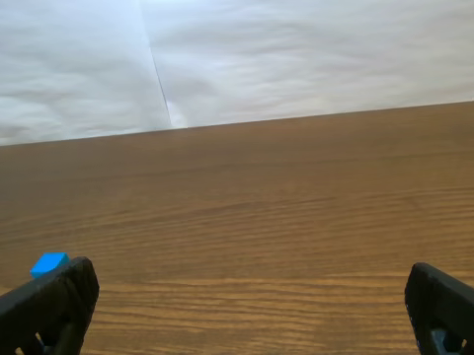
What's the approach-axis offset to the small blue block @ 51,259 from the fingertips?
~18.2cm
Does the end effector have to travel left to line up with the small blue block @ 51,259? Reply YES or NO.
YES
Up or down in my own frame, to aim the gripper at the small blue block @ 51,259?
down
